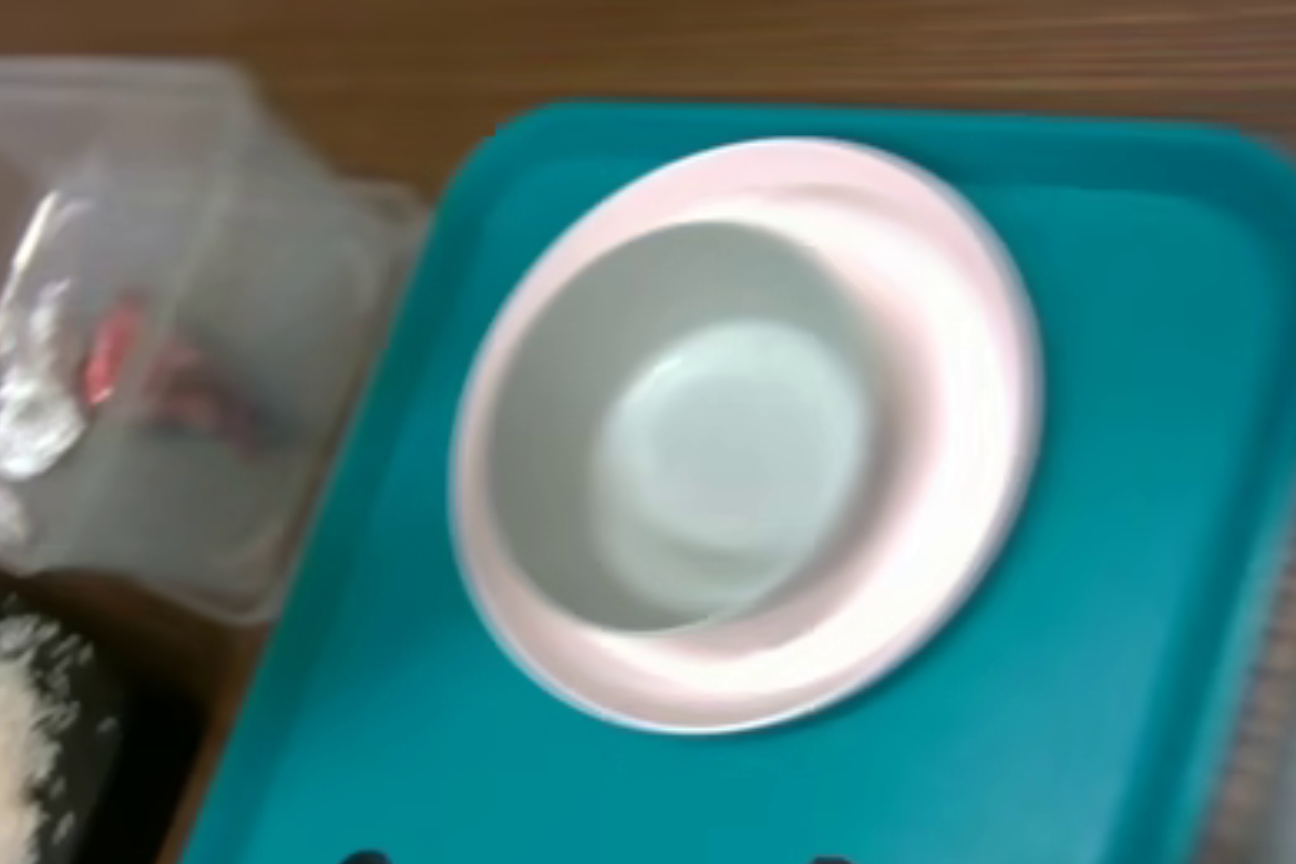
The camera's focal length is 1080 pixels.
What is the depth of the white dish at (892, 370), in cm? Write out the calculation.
True size ≈ 18.4 cm
Opposite edges: (746, 144), (746, 726)
Size in the image = 726 − 144 = 582 px
Depth = focal length × true size / size in the image = 1080 × 18.4 / 582 = 34.1 cm
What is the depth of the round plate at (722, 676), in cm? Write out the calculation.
True size ≈ 18.3 cm
Opposite edges: (747, 144), (747, 726)
Size in the image = 726 − 144 = 582 px
Depth = focal length × true size / size in the image = 1080 × 18.3 / 582 = 34.0 cm
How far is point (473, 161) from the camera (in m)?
0.417
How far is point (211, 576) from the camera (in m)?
0.410
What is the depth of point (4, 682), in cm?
51.0
